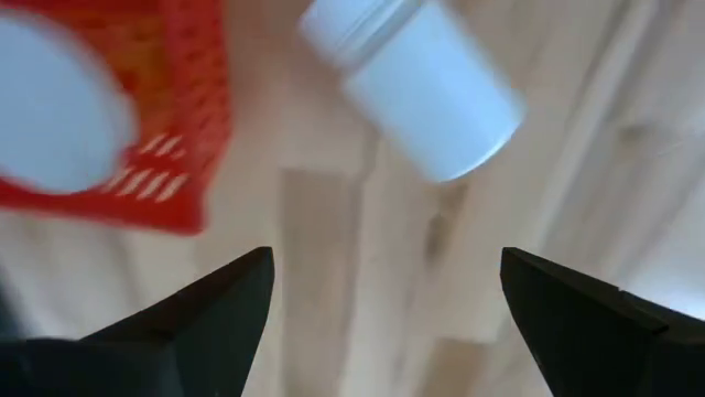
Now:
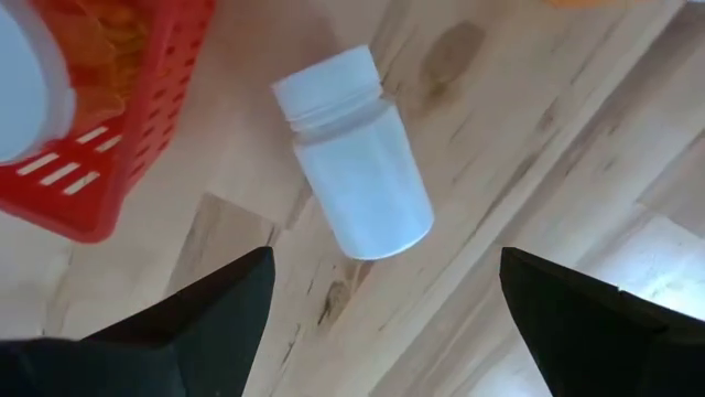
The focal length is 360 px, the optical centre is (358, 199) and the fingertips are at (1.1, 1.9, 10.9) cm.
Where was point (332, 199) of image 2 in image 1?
[393, 125]
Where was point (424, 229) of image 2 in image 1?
[509, 122]
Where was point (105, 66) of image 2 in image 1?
[137, 68]
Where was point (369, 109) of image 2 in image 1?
[404, 9]
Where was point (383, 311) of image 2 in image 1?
[494, 231]
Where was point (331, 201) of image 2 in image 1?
[393, 128]
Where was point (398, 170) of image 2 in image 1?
[456, 67]
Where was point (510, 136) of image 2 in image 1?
out of view
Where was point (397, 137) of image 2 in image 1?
[444, 29]
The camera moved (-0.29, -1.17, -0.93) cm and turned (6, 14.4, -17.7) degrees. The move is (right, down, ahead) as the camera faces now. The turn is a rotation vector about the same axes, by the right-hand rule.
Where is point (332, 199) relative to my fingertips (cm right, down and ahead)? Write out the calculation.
Same point in image 1: (393, 125)
Lens distortion: small
With the camera's turn undone = (393, 125) rotated by (-6, -14.4, 17.7) degrees = (318, 163)
Disparity in y = 163 − 199 = -36 px
Pixels from centre = 163 − 199 = -36 px
Depth = (focal length × move down − pixels from centre × move ahead) / disparity = (360 × (-1.17) − (-36) × (-0.93)) / (-36) = (-421.2 − 33.48) / (-36) = -454.68 / (-36) = 12.6 cm
Right of the camera = (x − centre x) × depth / focal length = (332 − 358) × 12.6 / 360 = -0.9 cm
Down from the camera = (y − centre y) × depth / focal length = (199 − 199) × 12.6 / 360 = 0.0 cm
Offset = (right, down, depth) − fingertips = (-0.9, 0.0, 12.6) − (1.1, 1.9, 10.9) = (-2.0, -1.9, 1.7) cm
Would closing now pinch that exact spot? no
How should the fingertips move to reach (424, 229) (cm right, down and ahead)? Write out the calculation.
Same point in image 1: (509, 122)
Lens distortion: small
With the camera's turn undone = (509, 122) rotated by (-6, -14.4, 17.7) degrees = (420, 196)
Disparity in y = 196 − 229 = -33 px
Pixels from centre = 196 − 199 = -3 px
Depth = (focal length × move down − pixels from centre × move ahead) / disparity = (360 × (-1.17) − (-3) × (-0.93)) / (-33) = (-421.2 − 2.79) / (-33) = -423.99 / (-33) = 12.8 cm
Right of the camera = (x − centre x) × depth / focal length = (424 − 358) × 12.8 / 360 = 2.3 cm
Down from the camera = (y − centre y) × depth / focal length = (229 − 199) × 12.8 / 360 = 1.1 cm
Offset = (right, down, depth) − fingertips = (2.3, 1.1, 12.8) − (1.1, 1.9, 10.9) = (1.2, -0.8, 1.9) cm
Would closing now pinch that exact spot? no
